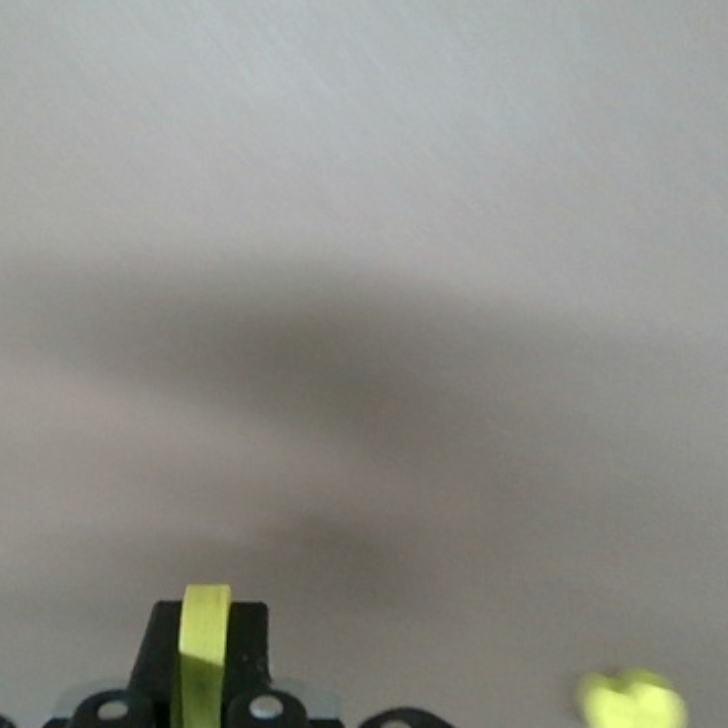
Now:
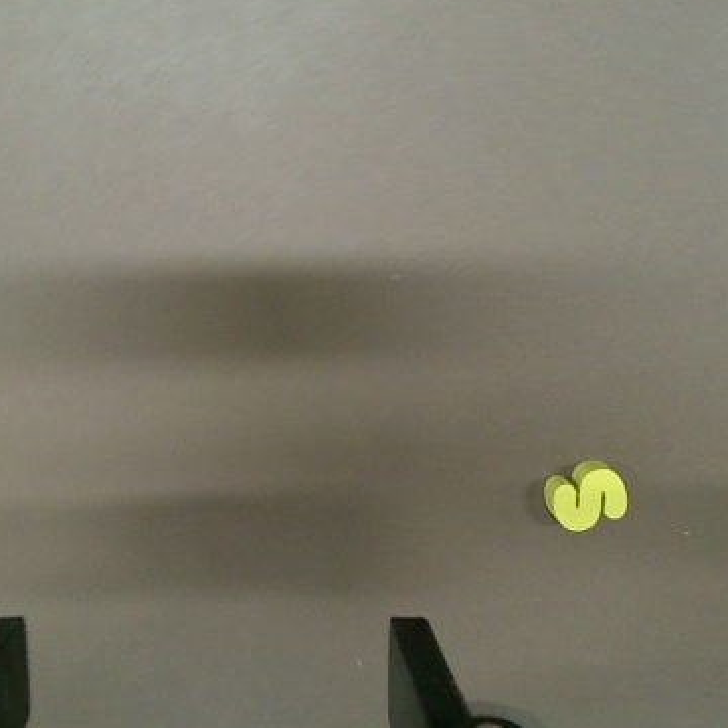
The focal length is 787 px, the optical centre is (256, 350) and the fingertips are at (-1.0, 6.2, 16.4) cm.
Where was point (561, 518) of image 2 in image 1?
[596, 722]
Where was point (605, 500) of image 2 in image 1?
[657, 721]
